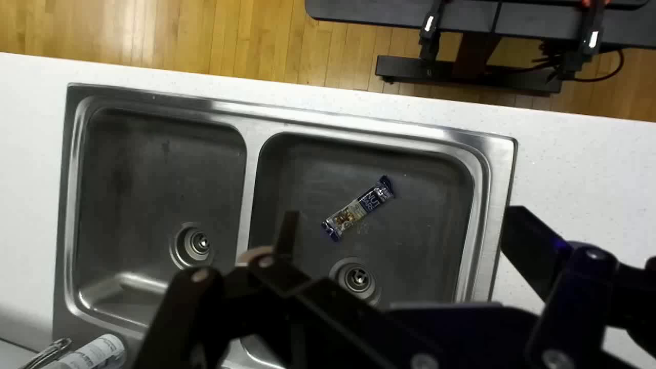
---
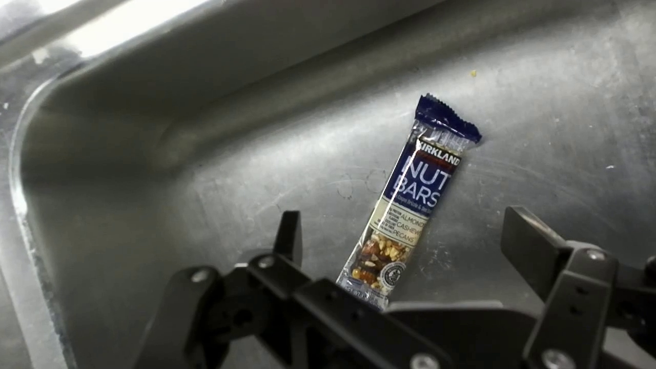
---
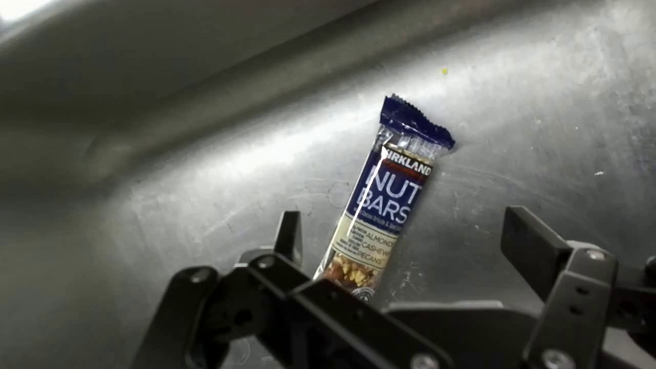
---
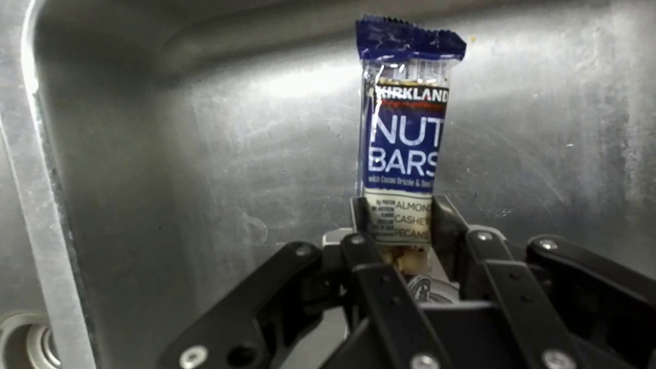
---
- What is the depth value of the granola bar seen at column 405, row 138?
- Depth: 15.7 centimeters.
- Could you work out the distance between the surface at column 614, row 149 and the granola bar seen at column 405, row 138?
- It comes to 20.0 centimeters.
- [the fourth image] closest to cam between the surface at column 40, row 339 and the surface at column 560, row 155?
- That would be the surface at column 560, row 155.
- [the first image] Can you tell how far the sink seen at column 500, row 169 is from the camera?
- 54.6 centimeters from the camera.
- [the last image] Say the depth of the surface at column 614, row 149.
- It's 26.4 centimeters away.
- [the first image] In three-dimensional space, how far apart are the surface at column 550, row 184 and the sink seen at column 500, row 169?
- Approximately 7.0 centimeters.
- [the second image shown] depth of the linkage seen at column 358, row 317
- I'd say 8.4 centimeters.
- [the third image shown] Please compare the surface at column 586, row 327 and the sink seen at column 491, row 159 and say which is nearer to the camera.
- The closer one is the surface at column 586, row 327.
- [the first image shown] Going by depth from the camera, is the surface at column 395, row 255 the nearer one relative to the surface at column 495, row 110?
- no
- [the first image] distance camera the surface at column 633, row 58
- About 121.2 centimeters.
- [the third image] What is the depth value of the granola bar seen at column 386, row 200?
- The camera is 21.5 centimeters from the granola bar seen at column 386, row 200.
